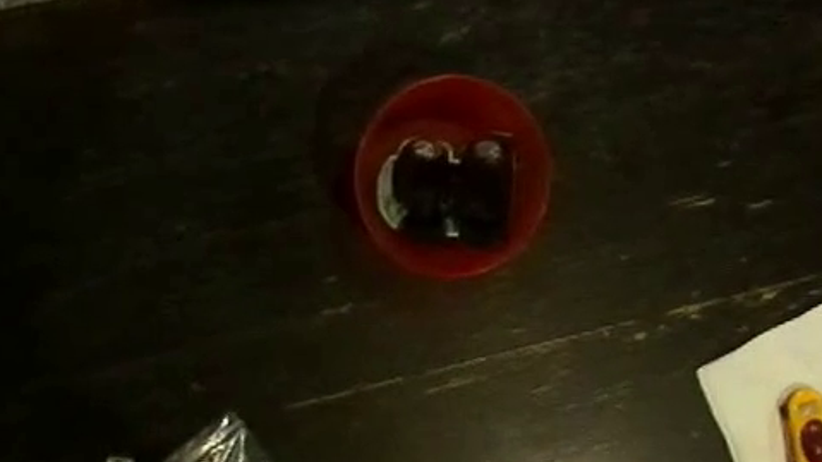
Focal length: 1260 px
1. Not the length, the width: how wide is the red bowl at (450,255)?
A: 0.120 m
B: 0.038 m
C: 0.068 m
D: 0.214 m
A
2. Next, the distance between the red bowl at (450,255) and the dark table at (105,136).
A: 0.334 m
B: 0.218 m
B
